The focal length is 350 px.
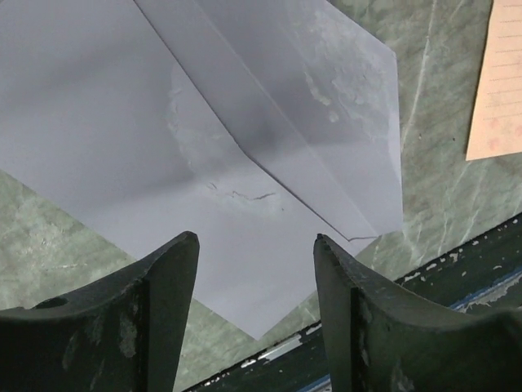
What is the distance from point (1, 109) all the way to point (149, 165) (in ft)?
0.206

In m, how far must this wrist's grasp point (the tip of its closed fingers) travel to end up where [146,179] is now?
0.066

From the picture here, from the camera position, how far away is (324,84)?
0.169m

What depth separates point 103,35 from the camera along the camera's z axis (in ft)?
0.476

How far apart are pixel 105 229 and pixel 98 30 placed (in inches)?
3.64

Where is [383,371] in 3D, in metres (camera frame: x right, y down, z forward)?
(0.021, 0.030, 0.060)

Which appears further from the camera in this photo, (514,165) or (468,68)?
(514,165)

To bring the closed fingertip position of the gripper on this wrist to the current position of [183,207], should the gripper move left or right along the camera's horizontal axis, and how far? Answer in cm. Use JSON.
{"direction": "left", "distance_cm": 3.9}

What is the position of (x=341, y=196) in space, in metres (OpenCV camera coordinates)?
(0.049, 0.001, 0.213)

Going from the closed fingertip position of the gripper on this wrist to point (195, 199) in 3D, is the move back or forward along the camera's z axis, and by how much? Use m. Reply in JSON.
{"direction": "forward", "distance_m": 0.038}

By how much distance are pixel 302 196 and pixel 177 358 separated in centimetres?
11.5

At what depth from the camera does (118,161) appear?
0.168 m

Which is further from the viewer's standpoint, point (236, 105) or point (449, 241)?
point (449, 241)

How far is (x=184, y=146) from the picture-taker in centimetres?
17.4

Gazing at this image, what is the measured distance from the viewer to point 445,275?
0.285 m

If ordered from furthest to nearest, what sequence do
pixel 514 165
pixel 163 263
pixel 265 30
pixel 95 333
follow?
pixel 514 165 > pixel 265 30 > pixel 163 263 > pixel 95 333

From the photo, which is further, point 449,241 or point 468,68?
point 449,241

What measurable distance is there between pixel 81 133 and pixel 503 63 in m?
0.242

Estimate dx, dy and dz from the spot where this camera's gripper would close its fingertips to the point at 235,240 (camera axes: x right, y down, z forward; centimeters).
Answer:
(-1.2, 0.7, 5.7)

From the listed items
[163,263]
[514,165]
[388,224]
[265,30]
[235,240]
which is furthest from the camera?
[514,165]

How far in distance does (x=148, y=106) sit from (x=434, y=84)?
0.535ft

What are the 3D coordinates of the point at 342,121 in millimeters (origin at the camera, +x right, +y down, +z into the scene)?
(43, -39, 183)

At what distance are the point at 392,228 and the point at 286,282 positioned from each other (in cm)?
8.1

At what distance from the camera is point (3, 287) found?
17.8 centimetres

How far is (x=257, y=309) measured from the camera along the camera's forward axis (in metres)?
0.234

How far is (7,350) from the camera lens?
4.6 cm

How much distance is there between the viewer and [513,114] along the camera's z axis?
0.742 feet
